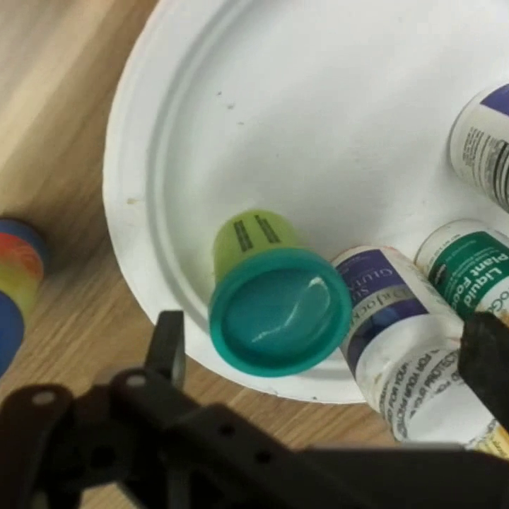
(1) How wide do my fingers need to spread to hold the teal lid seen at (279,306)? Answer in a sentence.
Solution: I'd estimate 1.8 inches.
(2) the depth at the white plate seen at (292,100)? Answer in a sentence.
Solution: I'd say 7.8 inches.
